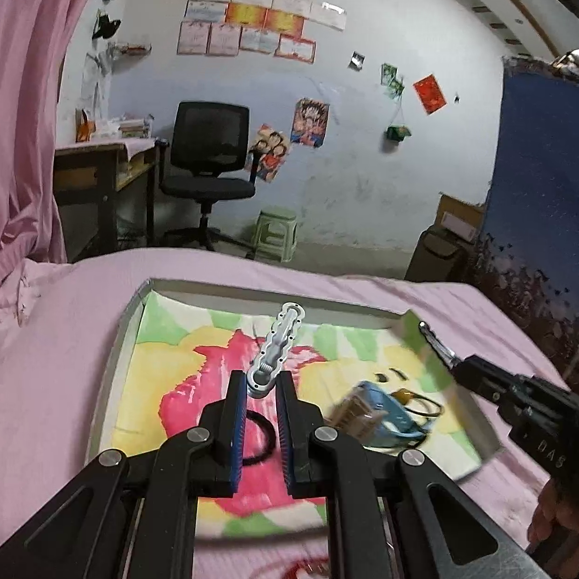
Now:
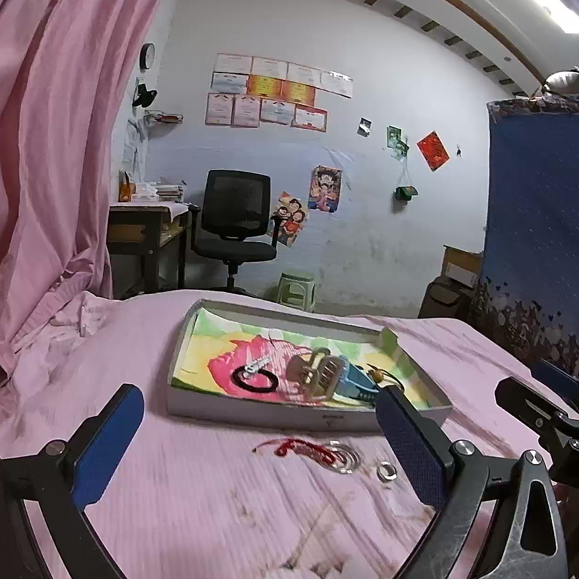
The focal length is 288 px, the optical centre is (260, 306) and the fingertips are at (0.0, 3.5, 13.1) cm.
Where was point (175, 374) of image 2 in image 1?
[105, 441]
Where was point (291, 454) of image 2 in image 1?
out of view
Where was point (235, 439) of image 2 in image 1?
[215, 568]
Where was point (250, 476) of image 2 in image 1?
out of view
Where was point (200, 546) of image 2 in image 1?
out of view
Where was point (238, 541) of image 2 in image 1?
out of view
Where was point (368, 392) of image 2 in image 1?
[408, 438]
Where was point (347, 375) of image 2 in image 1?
[383, 421]
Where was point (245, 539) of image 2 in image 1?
out of view
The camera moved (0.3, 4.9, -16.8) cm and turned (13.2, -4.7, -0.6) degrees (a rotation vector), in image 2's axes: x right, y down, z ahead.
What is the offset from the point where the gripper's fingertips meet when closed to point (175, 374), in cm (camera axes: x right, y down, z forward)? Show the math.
Same point in image 1: (105, 441)
Lens distortion: too large to triangulate
Depth by eye ≈ 29.6 cm
Right of the camera ≈ -9.1 cm
Down from the camera ≈ 7.3 cm
From the fingertips = (right, down, depth) − fingertips = (-9.1, 7.3, 29.6) − (0.0, 3.5, 13.1) = (-9.1, 3.8, 16.5) cm
Between the fingers? no
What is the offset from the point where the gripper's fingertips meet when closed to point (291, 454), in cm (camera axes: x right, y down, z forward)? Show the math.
Same point in image 1: out of view, so can't triangulate
Depth by eye ≈ 23.6 cm
Right of the camera ≈ 2.8 cm
Down from the camera ≈ 13.4 cm
From the fingertips = (right, down, depth) − fingertips = (2.8, 13.4, 23.6) − (0.0, 3.5, 13.1) = (2.8, 9.9, 10.5) cm
Between the fingers? no
